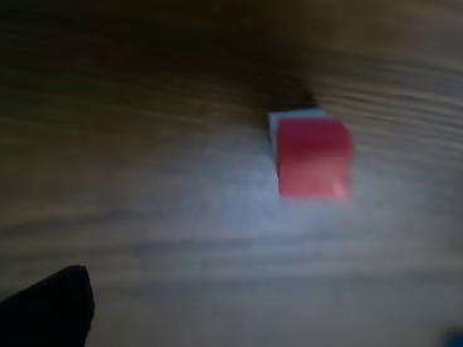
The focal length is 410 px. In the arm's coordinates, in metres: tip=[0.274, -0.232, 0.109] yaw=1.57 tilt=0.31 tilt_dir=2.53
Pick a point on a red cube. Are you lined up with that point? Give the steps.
Red cube: pixel (314, 157)
Where the gripper would land: (257, 163)
Offset right in the image ≈ 0.018 m
Offset up in the image ≈ 0.018 m
Image right, in the arm's axes = (cos(yaw), sin(yaw)) = (cos(1.57), sin(1.57)) = (0.001, 1.000)
Image up, in the arm's axes = (-sin(yaw), cos(yaw)) = (-1.000, 0.001)
Move = offset right · image right + offset up · image up = 0.018 · (0.001, 1.000) + 0.018 · (-1.000, 0.001) = (-0.018, 0.018) m
New position = tip + move = (0.274, -0.232) + (-0.018, 0.018) = (0.256, -0.214) m
Length of the move = √((-0.018)² + 0.018²) = 0.025 m
Lined up (within 0.02 m)? 0.025 ≥ 0.02, so no
